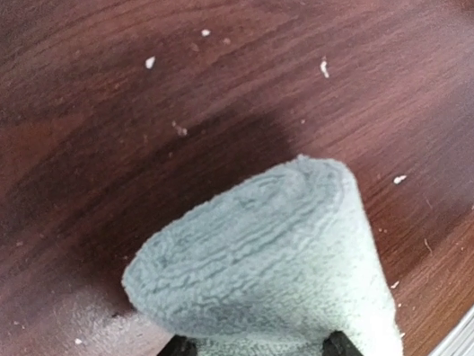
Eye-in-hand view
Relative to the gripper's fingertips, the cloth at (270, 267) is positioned 2 mm right, 37 mm up and 2 mm back.
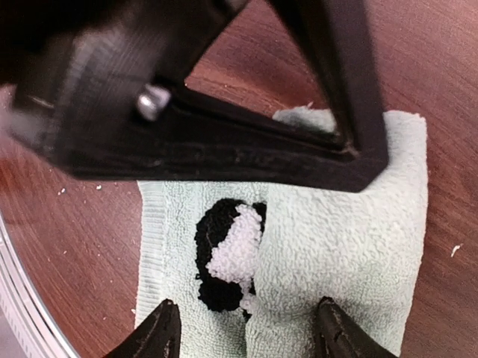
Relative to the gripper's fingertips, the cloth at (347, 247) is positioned 33 mm right, 35 mm up and 2 mm back.
